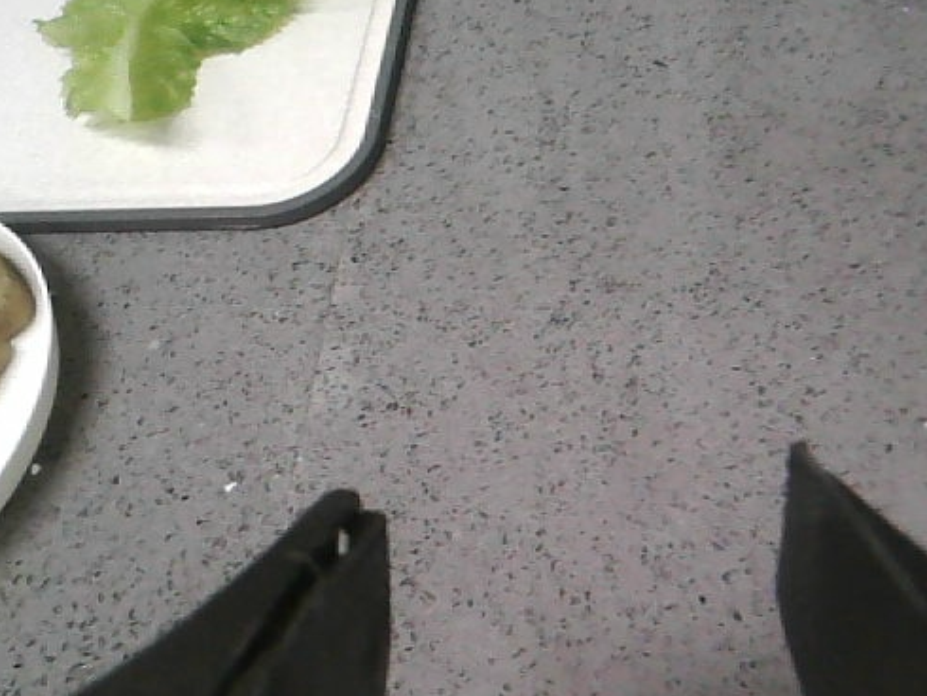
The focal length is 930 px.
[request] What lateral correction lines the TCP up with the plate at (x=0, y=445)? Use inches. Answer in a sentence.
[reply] For the fingers to line up with the plate at (x=0, y=445), the hand should shift 7.4 inches left.
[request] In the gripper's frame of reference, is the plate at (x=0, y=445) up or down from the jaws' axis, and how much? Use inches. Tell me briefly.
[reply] The gripper should go 3.2 inches down.
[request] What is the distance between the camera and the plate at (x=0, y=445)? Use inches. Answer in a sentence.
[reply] From the viewpoint of this photo, the plate at (x=0, y=445) is 12.1 inches away.
